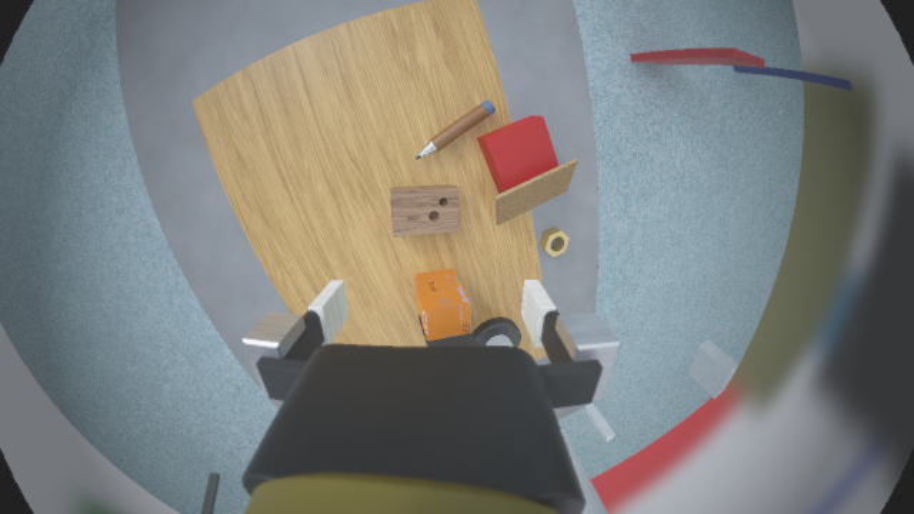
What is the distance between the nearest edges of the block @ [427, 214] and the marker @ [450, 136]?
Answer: 3.5 cm
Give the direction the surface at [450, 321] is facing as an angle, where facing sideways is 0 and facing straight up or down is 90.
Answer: 90°
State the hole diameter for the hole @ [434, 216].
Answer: 1.4 cm
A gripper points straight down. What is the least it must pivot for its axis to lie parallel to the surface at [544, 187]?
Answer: 48°
